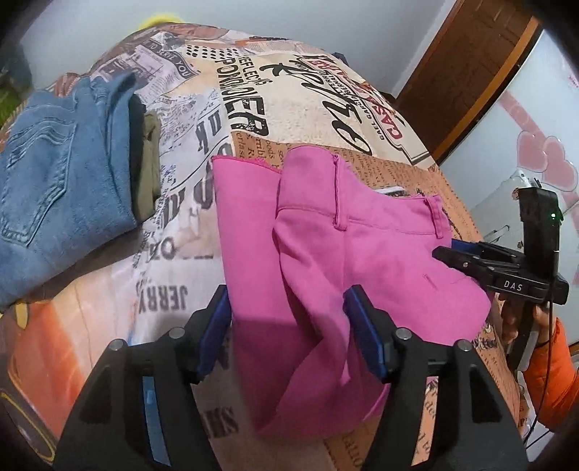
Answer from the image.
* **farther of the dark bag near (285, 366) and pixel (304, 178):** not in the image
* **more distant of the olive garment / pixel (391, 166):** pixel (391, 166)
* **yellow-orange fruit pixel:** can't see any yellow-orange fruit
